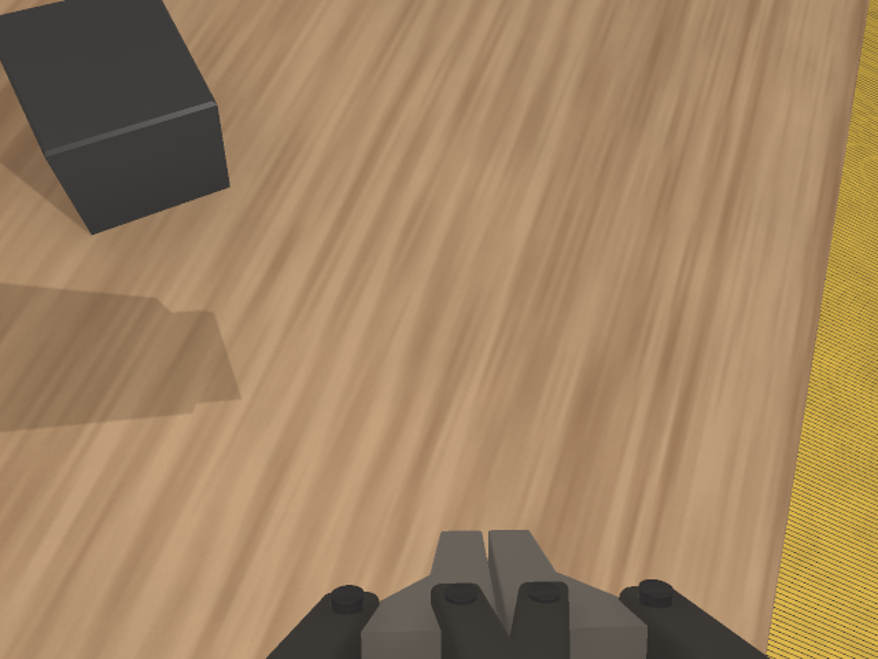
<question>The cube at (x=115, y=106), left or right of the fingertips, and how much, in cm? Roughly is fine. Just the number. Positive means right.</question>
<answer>-9</answer>
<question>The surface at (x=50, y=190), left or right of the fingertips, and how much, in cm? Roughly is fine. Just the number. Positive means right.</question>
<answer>-13</answer>
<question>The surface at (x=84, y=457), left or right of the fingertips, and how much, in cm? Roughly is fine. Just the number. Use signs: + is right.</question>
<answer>-11</answer>
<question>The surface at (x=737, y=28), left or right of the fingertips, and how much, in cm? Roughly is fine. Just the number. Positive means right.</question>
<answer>14</answer>
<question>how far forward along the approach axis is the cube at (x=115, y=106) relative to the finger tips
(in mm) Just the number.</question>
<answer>81</answer>
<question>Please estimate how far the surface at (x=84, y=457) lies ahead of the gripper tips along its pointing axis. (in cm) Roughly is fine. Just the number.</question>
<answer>8</answer>
